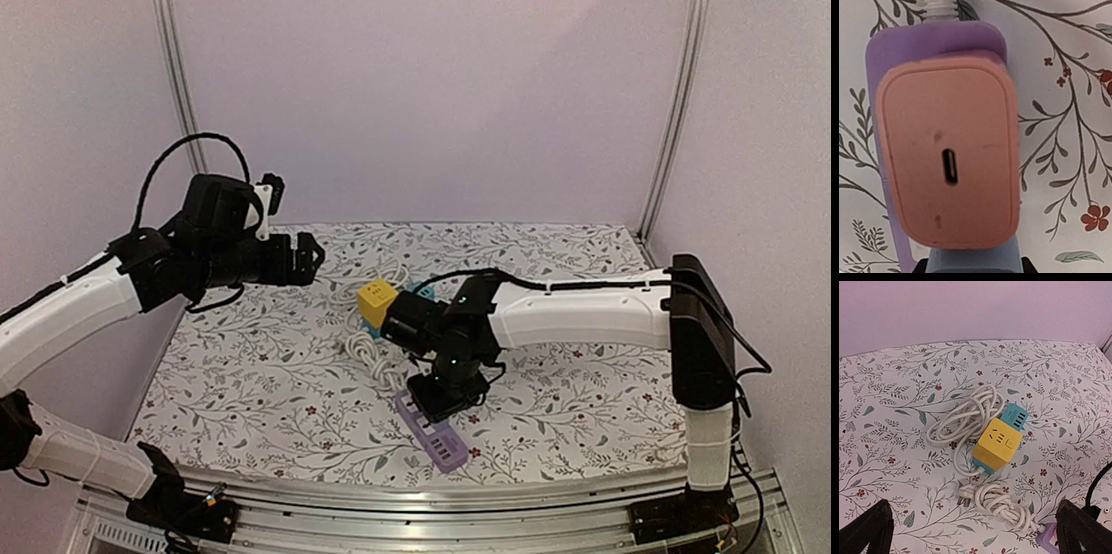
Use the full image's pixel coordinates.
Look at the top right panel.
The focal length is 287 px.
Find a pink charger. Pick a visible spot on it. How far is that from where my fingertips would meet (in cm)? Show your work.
Where the fingertips would meet: at (973, 271), depth ≈ 9.3 cm
Pink charger: at (948, 167), depth ≈ 6.4 cm
Ahead = object depth - fingertip depth = 6.4 - 9.3 = -2.9 cm
Right of the fingertips ≈ -0.6 cm
Down from the fingertips ≈ -4.3 cm
Total distance = sqrt(ahead^2 + right^2 + down^2) = sqrt((-2.9)^2 + (-0.6)^2 + (-4.3)^2) = 5.2 cm
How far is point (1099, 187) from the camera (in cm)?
13.3
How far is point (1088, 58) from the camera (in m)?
0.12
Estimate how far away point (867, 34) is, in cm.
12.1
